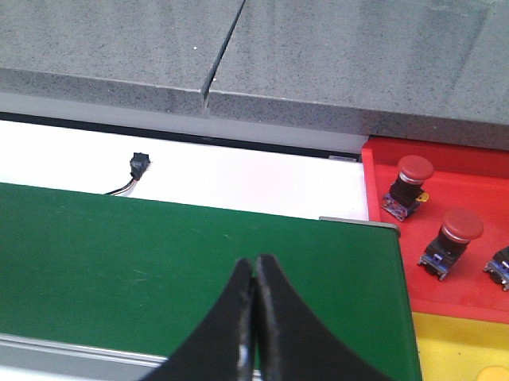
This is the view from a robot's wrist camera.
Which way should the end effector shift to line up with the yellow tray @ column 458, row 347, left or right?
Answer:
right
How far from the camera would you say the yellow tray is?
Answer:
36.9 cm
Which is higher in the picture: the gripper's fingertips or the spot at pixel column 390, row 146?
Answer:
the spot at pixel column 390, row 146
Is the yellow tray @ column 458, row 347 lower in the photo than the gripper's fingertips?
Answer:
yes
